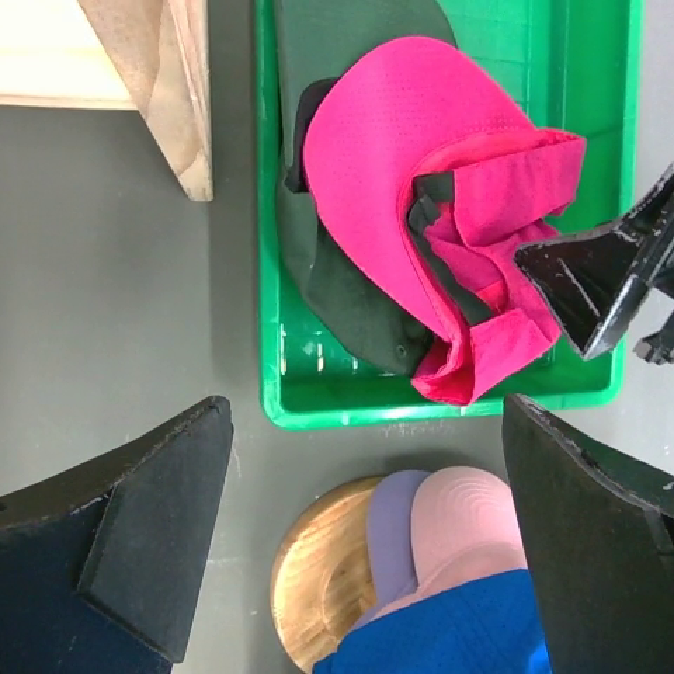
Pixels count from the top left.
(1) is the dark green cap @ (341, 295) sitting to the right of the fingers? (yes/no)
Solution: No
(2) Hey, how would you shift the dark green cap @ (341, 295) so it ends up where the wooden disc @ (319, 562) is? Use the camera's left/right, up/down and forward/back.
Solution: 0.018 m to the left, 0.177 m down and 0.072 m forward
